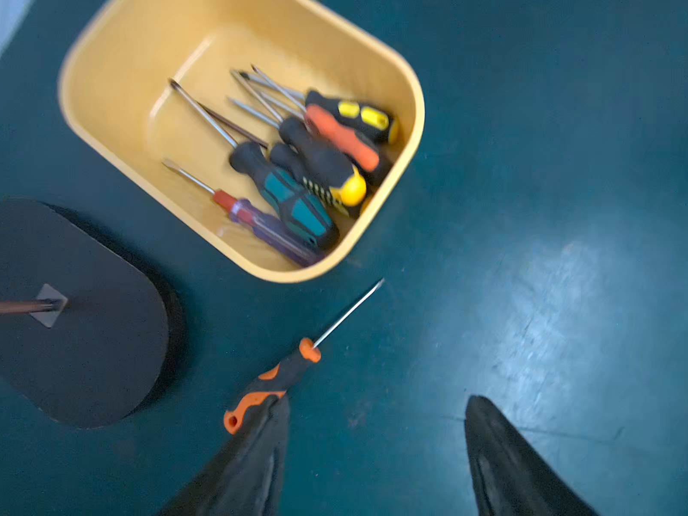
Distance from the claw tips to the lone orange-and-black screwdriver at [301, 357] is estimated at 5.3 inches.
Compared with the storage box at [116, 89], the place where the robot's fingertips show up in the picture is lower.
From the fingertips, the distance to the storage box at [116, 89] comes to 12.0 inches.
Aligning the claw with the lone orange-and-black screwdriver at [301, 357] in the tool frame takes 2.3 inches to the left and 2.9 inches down.
